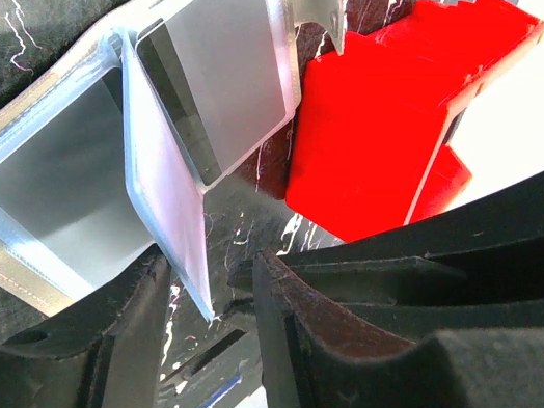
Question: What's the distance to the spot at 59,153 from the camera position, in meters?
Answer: 0.14 m

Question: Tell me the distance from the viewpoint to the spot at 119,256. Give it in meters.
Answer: 0.19 m

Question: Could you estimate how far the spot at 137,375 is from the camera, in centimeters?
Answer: 9 cm

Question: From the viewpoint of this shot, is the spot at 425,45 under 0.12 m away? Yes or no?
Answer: No

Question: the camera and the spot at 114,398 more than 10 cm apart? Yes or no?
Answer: No

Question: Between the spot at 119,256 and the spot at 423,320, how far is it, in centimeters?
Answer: 12 cm

